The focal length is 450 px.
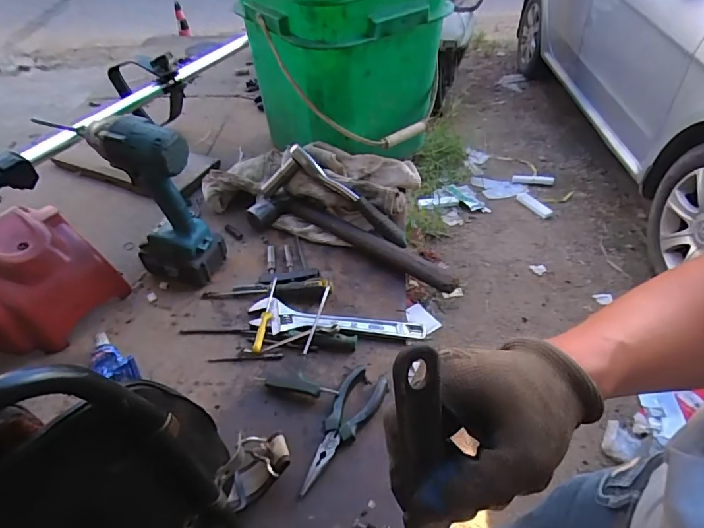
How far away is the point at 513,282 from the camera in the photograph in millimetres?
1797

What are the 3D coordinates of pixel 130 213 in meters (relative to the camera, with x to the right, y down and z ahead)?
(-0.412, -0.094, 0.828)

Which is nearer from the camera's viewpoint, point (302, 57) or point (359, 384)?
point (359, 384)

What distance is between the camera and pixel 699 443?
33.7 cm

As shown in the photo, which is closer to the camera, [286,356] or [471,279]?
[286,356]

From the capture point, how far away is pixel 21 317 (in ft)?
1.88

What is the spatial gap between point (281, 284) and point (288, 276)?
0.106ft

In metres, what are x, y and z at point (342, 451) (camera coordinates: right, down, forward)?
(-0.011, 0.211, 0.501)

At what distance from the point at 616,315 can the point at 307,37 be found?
0.57m

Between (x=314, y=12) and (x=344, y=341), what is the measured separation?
466mm

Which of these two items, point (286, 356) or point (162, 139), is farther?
point (286, 356)

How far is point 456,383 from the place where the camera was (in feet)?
0.77

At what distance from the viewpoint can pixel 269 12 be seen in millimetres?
714

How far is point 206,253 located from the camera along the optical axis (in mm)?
666

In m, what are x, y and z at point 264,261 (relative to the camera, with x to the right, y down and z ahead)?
(-0.145, -0.004, 0.735)

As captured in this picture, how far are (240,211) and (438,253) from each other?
49.04 inches

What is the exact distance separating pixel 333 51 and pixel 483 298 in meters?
1.27

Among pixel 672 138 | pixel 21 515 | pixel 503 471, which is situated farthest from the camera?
pixel 672 138

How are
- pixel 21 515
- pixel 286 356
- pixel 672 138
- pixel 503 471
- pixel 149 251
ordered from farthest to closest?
1. pixel 672 138
2. pixel 149 251
3. pixel 286 356
4. pixel 21 515
5. pixel 503 471

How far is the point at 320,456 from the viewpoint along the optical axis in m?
0.49

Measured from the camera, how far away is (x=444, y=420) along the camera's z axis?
0.23 m

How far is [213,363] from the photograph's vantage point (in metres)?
0.59

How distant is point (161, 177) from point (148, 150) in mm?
59
